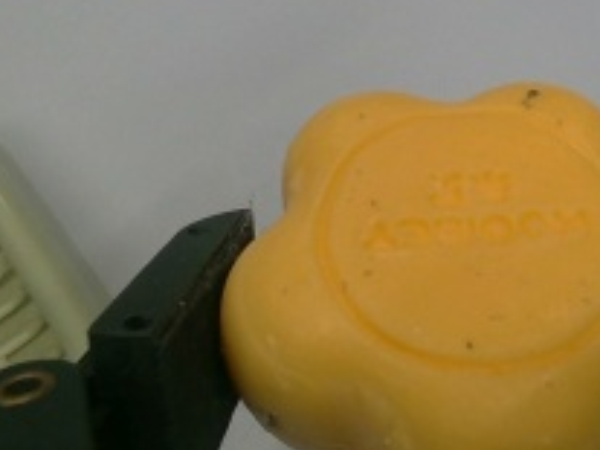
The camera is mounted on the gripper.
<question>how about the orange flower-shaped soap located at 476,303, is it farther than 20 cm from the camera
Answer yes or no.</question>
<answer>no</answer>
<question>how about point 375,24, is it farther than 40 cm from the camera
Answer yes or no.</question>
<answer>no</answer>
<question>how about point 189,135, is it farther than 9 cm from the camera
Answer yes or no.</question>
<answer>yes</answer>
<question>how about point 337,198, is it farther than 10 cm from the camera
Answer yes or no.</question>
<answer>no</answer>
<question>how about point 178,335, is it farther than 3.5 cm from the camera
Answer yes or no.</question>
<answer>yes</answer>
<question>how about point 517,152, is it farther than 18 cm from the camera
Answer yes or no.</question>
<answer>no</answer>
